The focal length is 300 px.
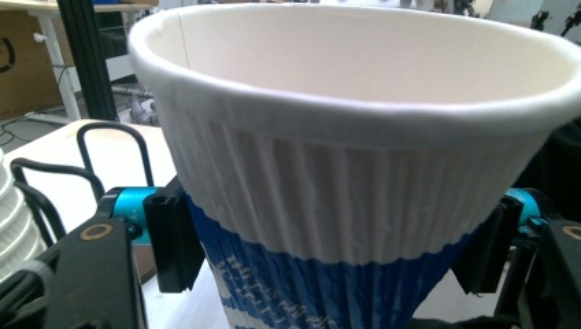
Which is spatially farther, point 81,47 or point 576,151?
point 81,47

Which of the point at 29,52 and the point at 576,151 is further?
the point at 29,52

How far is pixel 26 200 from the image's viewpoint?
0.649 feet

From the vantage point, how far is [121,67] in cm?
221.2

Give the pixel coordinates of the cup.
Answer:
[356,170]

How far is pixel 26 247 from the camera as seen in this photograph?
0.174 meters

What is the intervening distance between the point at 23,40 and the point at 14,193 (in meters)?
2.577

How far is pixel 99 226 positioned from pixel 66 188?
0.417m

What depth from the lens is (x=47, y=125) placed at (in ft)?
6.443

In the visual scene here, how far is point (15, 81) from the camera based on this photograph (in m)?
1.993

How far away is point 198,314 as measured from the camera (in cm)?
26.0

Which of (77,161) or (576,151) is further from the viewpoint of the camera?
(77,161)

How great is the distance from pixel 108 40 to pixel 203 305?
9.490 feet

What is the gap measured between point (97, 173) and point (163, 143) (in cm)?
12.9

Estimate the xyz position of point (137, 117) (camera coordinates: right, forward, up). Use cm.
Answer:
(-101.1, 195.7, 31.2)

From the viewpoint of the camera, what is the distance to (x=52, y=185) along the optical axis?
0.401 metres

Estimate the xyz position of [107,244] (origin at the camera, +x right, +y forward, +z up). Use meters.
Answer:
(-0.040, 0.064, -0.017)

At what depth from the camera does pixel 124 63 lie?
2.220 meters
